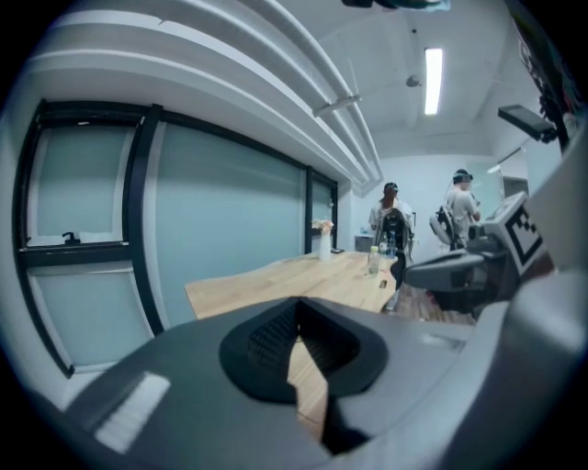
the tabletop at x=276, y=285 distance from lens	66cm
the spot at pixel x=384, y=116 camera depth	239cm
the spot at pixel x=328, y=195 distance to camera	255cm
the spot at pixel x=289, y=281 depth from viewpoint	71cm
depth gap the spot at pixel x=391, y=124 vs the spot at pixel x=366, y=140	113cm
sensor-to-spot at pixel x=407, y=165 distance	266cm
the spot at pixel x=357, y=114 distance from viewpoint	103cm
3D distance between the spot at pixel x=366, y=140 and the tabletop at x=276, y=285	191cm
